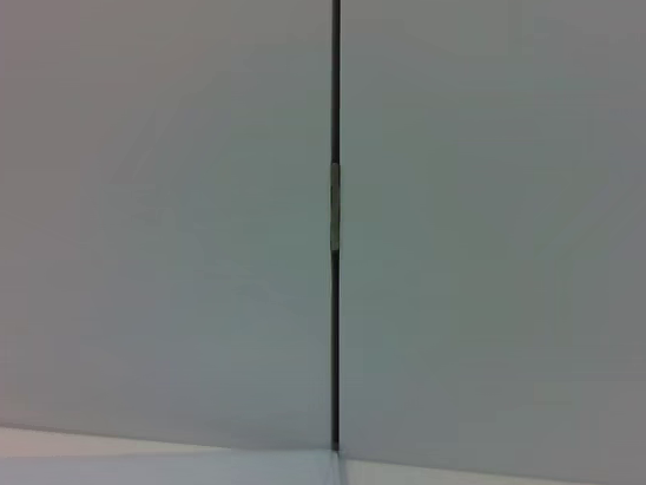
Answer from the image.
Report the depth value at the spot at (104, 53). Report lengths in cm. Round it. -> 37 centimeters
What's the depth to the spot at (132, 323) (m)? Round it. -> 0.41 meters
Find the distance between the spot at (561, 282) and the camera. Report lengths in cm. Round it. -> 36 centimeters
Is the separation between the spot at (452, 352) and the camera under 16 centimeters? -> no
